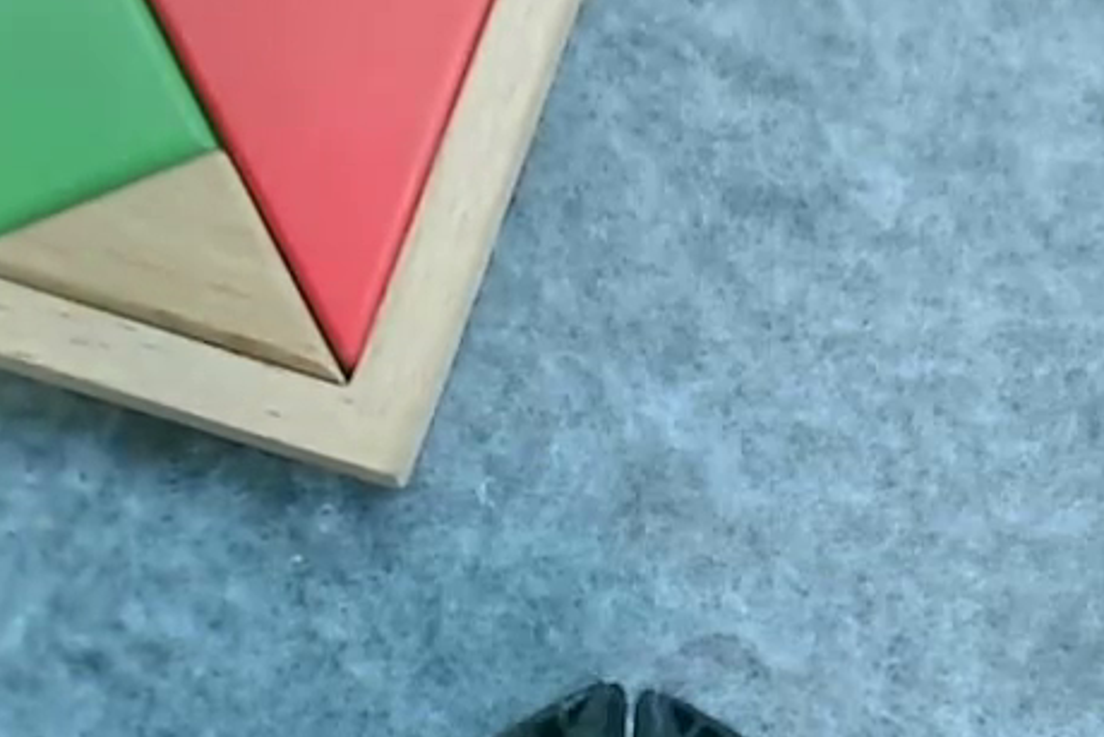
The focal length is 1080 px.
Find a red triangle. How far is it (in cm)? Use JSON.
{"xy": [325, 44], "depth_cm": 14.1}
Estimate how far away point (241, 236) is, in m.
0.136
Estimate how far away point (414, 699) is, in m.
0.137
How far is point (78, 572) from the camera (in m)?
0.134
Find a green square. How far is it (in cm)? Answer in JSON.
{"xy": [44, 92], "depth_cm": 13.4}
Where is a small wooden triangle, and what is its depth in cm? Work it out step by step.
Position in the image: (176, 253)
Edges: (148, 321), (200, 159)
Size in the image = sqrt((200 - 148)**2 + (321 - 159)**2) = 170 px
Actual size ~ 2.2 cm
Distance from the camera = focal length * actual size / size in the image = 1080 * 2.2 / 170 = 14.0 cm
